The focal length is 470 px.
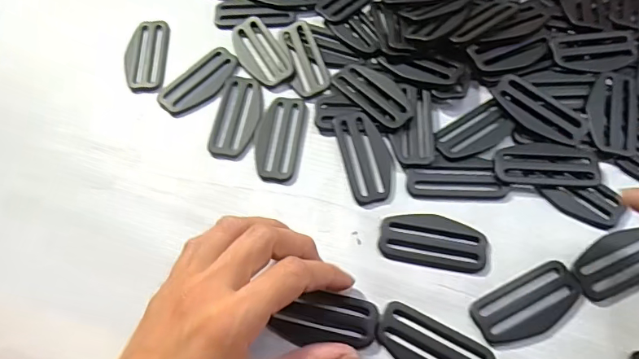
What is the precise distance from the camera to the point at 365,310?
9.63 inches

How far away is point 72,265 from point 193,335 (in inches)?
4.47

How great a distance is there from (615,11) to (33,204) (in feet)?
1.324

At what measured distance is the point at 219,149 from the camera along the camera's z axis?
0.294 m

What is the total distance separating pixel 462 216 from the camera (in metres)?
0.270

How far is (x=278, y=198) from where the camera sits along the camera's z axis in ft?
0.914

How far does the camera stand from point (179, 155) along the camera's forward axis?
0.294 m

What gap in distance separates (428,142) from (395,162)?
24mm

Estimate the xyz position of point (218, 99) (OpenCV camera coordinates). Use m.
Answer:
(-0.067, -0.053, 0.310)

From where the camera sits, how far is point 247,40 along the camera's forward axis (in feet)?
1.088

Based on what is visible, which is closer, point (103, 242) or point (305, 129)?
point (103, 242)

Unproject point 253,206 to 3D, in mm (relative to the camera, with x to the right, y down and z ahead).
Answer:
(-39, 16, 277)

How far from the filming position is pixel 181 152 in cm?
29.5

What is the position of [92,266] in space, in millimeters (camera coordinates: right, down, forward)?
(-128, 49, 262)

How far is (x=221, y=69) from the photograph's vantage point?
32.2 centimetres

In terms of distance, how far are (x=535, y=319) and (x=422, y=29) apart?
0.615ft

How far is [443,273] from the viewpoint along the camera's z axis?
10.18 inches

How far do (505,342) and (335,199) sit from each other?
118 millimetres

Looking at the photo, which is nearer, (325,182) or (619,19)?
(325,182)

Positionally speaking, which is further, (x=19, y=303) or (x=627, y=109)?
(x=627, y=109)

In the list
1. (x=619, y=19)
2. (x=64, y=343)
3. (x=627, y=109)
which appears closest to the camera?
(x=64, y=343)

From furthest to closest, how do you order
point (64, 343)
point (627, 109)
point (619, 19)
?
point (619, 19) → point (627, 109) → point (64, 343)

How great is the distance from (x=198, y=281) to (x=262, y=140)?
11.3 cm
